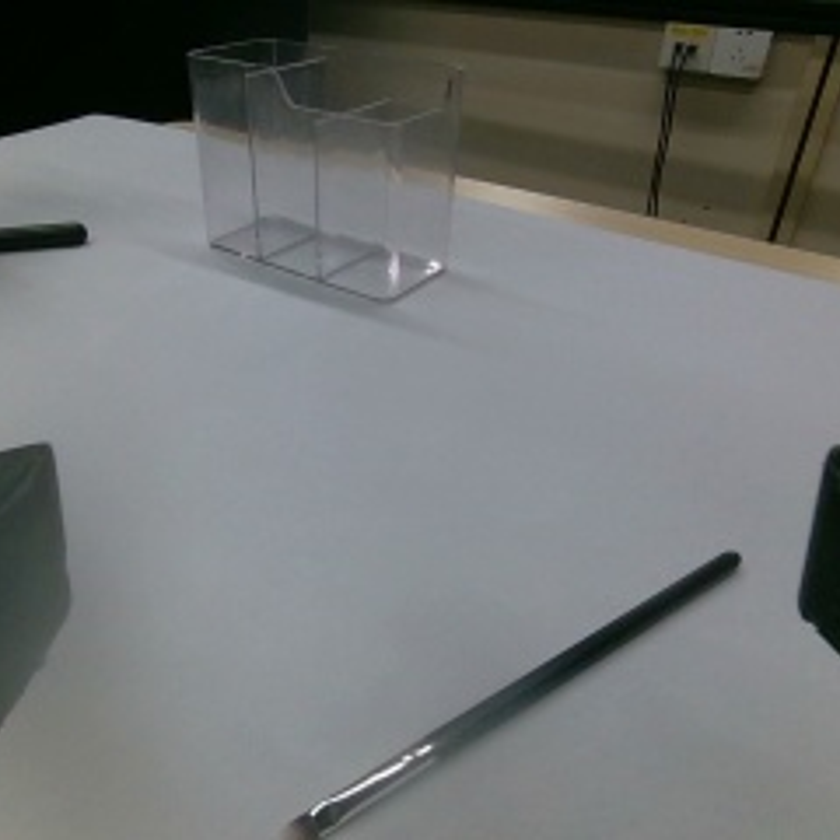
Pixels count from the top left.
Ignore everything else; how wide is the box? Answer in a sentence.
My estimate is 0.133 metres.

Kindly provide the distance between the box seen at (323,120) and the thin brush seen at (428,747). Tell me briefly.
About 0.266 metres apart.

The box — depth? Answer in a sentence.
It's roughly 0.338 metres from the lens.

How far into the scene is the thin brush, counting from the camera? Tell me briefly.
About 0.175 metres.

